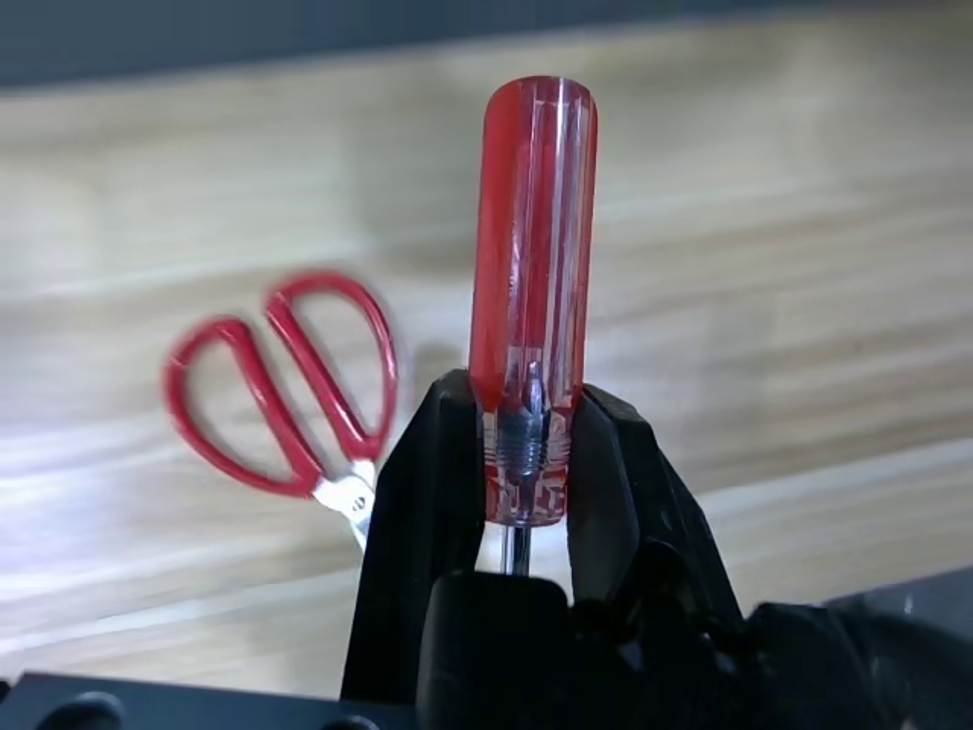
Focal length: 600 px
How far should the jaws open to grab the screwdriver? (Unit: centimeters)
2.4 cm.

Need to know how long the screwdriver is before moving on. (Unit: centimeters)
9.3 cm.

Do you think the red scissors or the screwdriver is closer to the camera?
The screwdriver.

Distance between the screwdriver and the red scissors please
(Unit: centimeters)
15.9 cm.

